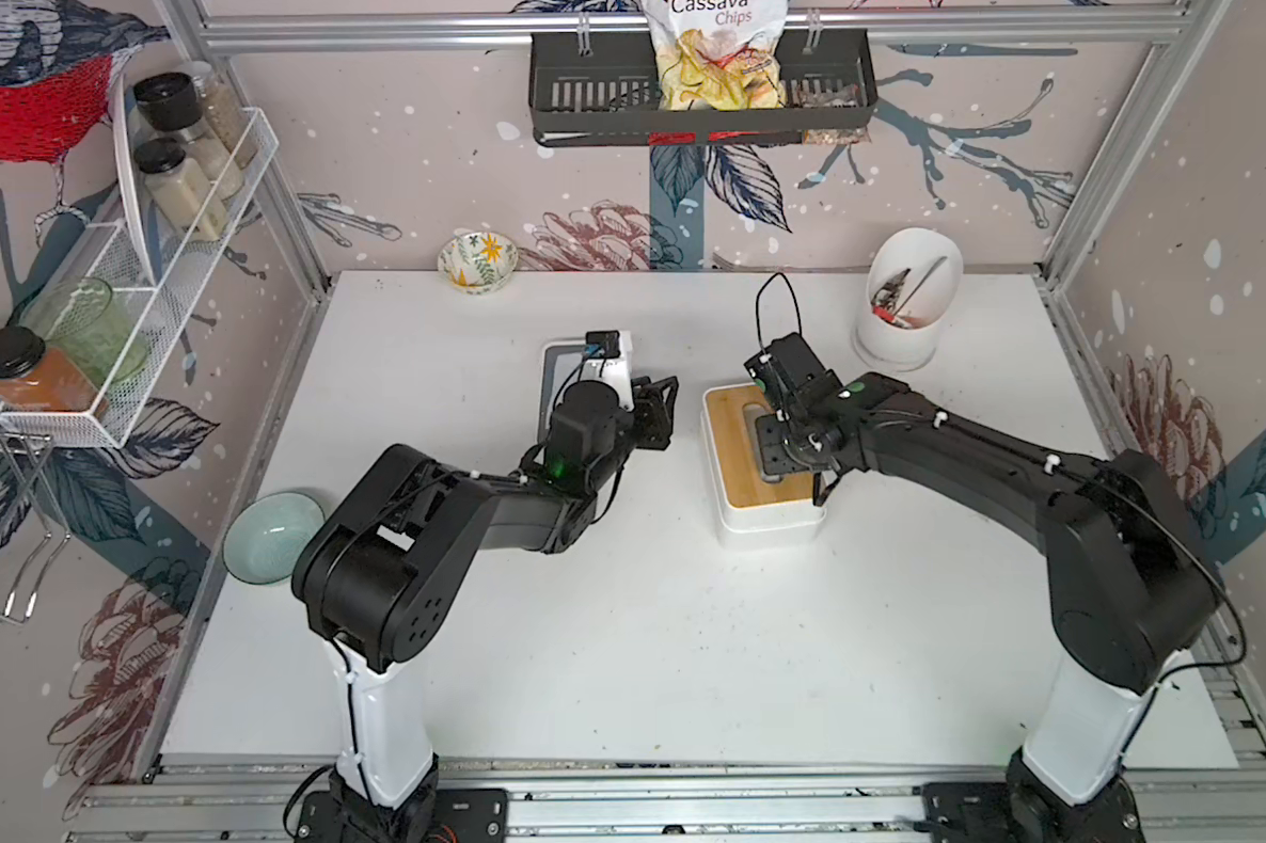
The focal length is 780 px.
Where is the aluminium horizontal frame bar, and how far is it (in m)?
(991, 27), 0.961 m
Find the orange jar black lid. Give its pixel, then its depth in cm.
(25, 371), 60.0 cm
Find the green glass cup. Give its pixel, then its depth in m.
(80, 320), 0.713 m
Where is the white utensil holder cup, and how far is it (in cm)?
(915, 280), 105.7 cm
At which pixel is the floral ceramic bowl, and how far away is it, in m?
(475, 261), 1.223 m
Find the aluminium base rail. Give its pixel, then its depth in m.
(209, 827), 0.757 m
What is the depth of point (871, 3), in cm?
96.7
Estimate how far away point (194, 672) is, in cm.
85.9
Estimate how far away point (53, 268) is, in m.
0.73
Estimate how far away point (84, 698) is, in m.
0.77
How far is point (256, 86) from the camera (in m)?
1.01
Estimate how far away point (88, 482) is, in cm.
78.7
